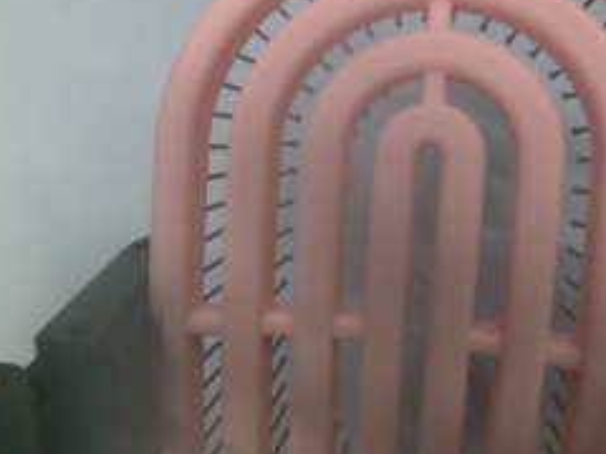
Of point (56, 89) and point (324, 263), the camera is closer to point (324, 263).
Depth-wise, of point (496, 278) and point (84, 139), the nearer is point (496, 278).
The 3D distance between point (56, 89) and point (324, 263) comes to 4.1 in.
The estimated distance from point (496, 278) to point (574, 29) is 1.9 in.
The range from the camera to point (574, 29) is 2.4 in.
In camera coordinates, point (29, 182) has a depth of 5.5 in.
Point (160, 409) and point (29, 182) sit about 3.5 in from each other.
